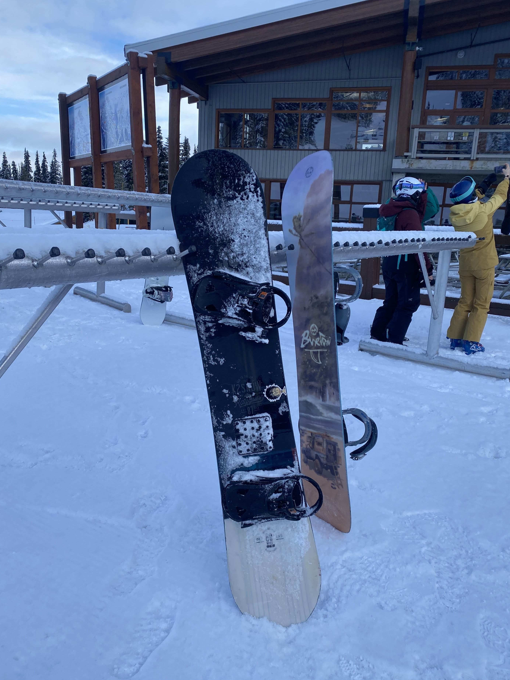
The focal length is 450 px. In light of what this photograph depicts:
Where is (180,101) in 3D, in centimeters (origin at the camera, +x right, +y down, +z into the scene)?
(-211, -674, 1261)

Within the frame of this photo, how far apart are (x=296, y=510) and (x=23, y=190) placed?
3.77m

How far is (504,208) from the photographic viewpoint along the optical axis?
46.7ft

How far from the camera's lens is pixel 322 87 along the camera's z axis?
1399cm

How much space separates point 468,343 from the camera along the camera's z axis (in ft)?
14.2

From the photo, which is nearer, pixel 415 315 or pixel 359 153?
pixel 415 315

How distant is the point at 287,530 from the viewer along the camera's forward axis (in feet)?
4.97

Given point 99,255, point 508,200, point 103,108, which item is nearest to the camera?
point 99,255

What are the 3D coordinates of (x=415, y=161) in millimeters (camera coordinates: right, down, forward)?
(4429, -4903, 12319)

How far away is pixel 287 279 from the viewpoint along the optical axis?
8.28 meters

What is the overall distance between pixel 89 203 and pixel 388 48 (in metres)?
12.3

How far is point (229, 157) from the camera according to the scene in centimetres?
156

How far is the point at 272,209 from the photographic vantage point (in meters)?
15.0

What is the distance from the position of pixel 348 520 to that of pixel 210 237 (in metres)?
1.21

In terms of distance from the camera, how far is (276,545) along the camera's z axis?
4.88ft

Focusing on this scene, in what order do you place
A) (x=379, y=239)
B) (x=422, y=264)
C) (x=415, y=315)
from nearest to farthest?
1. (x=379, y=239)
2. (x=422, y=264)
3. (x=415, y=315)

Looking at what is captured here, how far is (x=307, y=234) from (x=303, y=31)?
1121cm

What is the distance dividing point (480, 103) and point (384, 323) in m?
12.4

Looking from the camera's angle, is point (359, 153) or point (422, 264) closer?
point (422, 264)

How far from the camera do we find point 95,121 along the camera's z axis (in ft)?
25.5

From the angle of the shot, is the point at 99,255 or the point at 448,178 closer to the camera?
the point at 99,255

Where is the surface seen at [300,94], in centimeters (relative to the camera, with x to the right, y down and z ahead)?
(144, -775, 1414)

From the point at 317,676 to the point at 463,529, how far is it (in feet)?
3.07
